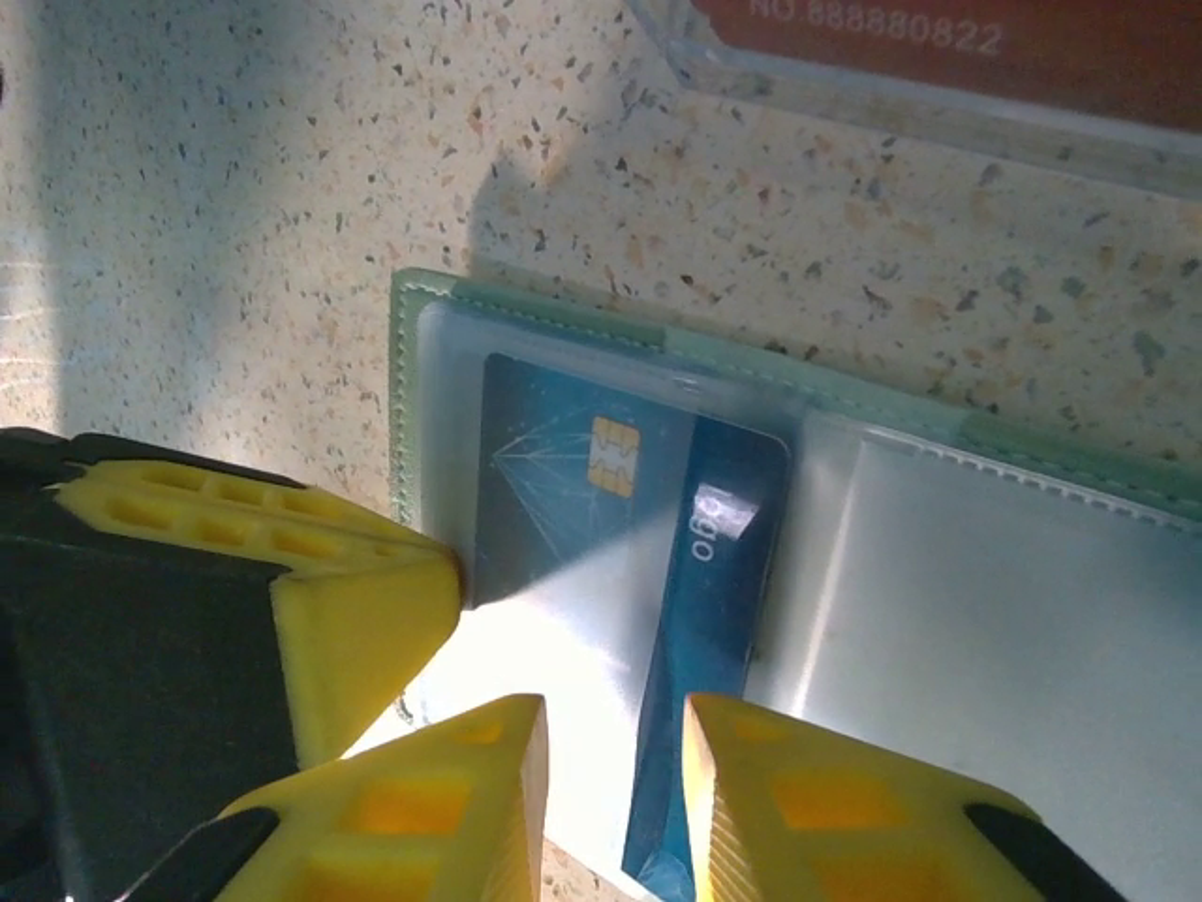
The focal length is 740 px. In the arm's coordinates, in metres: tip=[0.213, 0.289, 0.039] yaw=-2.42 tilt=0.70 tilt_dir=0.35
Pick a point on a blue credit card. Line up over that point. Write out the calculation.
Blue credit card: at (586, 459)
Where the gripper would land: (700, 667)
Error right in the picture ≈ -0.020 m
Error up in the picture ≈ 0.029 m
Picture right, in the arm's axes = (cos(yaw), sin(yaw)) = (cos(-2.42), sin(-2.42)) = (-0.751, -0.661)
Picture up, in the arm's axes = (-sin(yaw), cos(yaw)) = (0.661, -0.751)
Move = error right × picture right + error up × picture up = -0.020 × (-0.751, -0.661) + 0.029 × (0.661, -0.751) = (0.034, -0.009) m
New position = tip + move = (0.213, 0.289) + (0.034, -0.009) = (0.247, 0.280) m
Distance to move = √(0.034² + (-0.009)²) = 0.035 m
Lined up already (within 0.02 m)? 0.035 ≥ 0.02, so no
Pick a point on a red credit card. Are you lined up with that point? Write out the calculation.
Red credit card: at (1099, 57)
Where the gripper would land: (700, 667)
Error right in the picture ≈ 0.042 m
Error up in the picture ≈ 0.074 m
Picture right, in the arm's axes = (cos(yaw), sin(yaw)) = (cos(-2.42), sin(-2.42)) = (-0.751, -0.661)
Picture up, in the arm's axes = (-sin(yaw), cos(yaw)) = (0.661, -0.751)
Move = error right × picture right + error up × picture up = 0.042 × (-0.751, -0.661) + 0.074 × (0.661, -0.751) = (0.017, -0.083) m
New position = tip + move = (0.213, 0.289) + (0.017, -0.083) = (0.230, 0.206) m
Distance to move = √(0.017² + (-0.083)²) = 0.085 m
Lined up (within 0.02 m)? 0.085 ≥ 0.02, so no
